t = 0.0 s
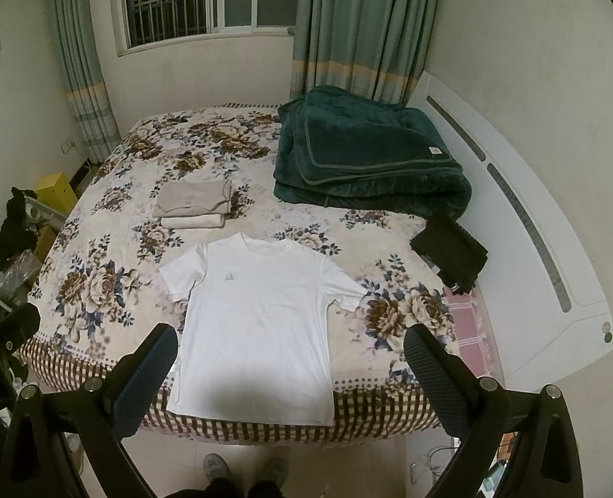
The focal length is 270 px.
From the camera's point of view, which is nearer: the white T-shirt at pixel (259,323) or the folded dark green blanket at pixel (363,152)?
The nearer one is the white T-shirt.

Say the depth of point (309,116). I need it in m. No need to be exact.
1.07 m.

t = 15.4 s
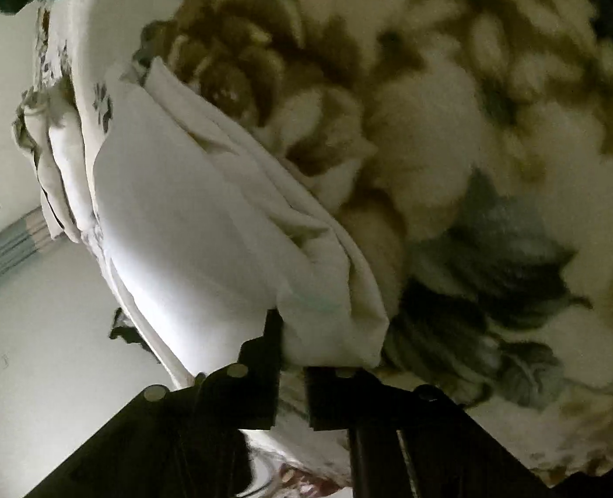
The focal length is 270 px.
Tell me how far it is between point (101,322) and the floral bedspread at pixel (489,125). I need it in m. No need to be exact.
2.27 m or so.

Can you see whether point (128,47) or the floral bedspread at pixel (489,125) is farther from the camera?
Point (128,47) sits farther back.

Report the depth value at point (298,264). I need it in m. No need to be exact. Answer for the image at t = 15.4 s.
0.11 m from the camera.

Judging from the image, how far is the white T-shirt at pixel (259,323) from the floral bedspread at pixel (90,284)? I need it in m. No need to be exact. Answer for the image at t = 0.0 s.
I get 0.71 m.

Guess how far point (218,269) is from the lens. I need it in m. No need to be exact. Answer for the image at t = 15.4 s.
Roughly 0.13 m from the viewpoint.

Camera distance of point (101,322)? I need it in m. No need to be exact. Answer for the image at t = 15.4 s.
It's 1.55 m away.

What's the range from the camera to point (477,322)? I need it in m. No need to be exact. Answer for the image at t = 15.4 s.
Close to 0.09 m.

